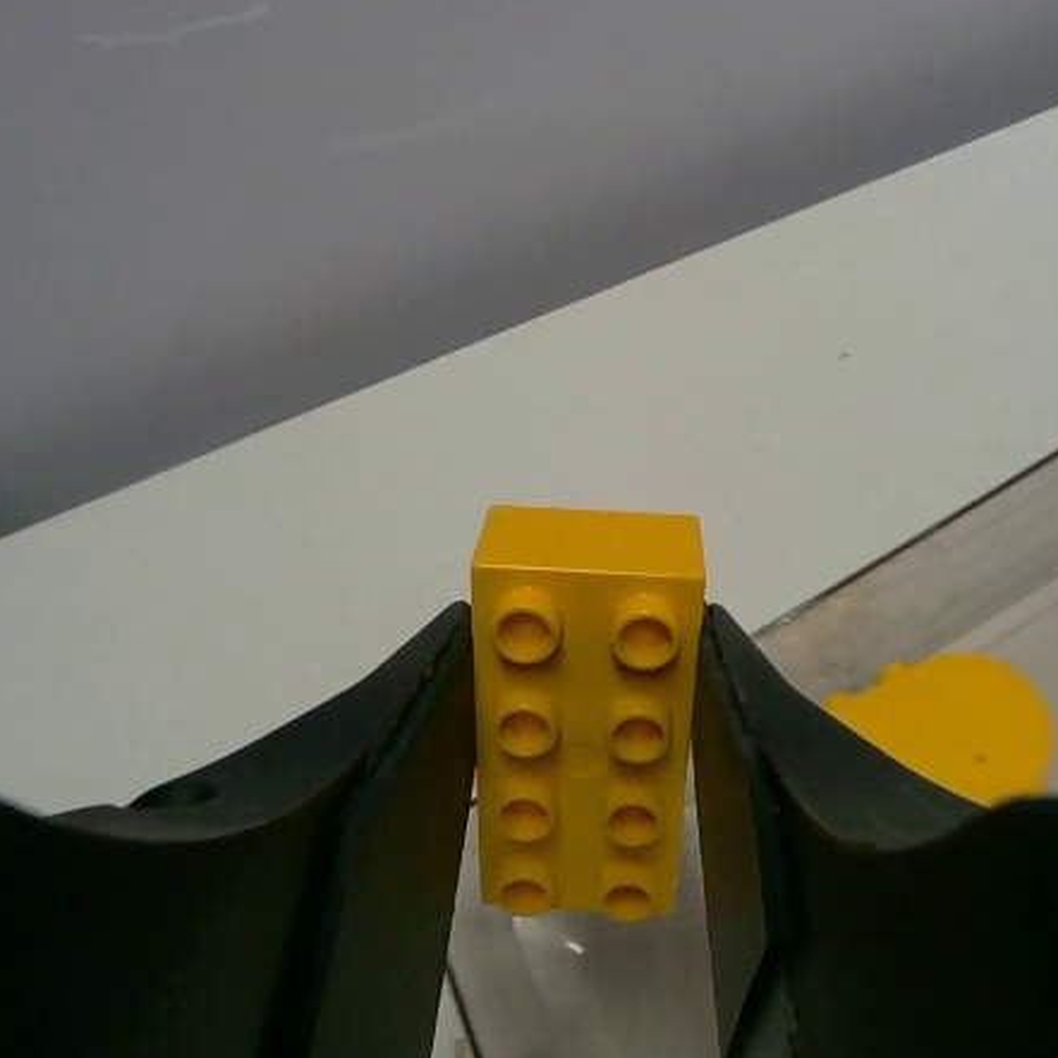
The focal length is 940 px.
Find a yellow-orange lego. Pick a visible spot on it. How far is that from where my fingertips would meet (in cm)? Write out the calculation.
Where the fingertips would meet: pixel (588, 628), depth ≈ 14.9 cm
Yellow-orange lego: pixel (587, 594), depth ≈ 12.6 cm
Ahead = object depth − fingertip depth = 12.6 − 14.9 = -2.3 cm
Right of the fingertips ≈ 0.1 cm
Down from the fingertips ≈ -0.7 cm
Straight-line distance = √(ahead² + right² + down²) = √((-2.3)² + 0.1² + (-0.7)²) = 2.4 cm
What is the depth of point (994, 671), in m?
0.219
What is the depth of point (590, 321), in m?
0.377
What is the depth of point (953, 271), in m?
0.343
